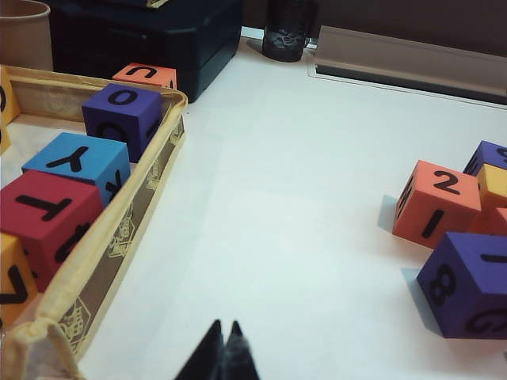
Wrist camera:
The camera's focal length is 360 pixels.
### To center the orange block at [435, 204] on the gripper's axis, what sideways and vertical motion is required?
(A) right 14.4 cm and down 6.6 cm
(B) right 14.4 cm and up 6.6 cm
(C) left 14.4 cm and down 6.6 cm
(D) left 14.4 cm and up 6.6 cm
A

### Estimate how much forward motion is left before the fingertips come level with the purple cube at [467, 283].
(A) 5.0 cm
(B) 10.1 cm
B

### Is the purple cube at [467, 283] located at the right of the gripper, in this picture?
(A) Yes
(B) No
A

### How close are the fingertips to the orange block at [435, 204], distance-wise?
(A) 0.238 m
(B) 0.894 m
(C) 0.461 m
A

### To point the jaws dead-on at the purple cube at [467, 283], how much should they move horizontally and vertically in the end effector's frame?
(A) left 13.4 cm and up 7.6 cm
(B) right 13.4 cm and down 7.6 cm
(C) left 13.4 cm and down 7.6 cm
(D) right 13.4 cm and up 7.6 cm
B

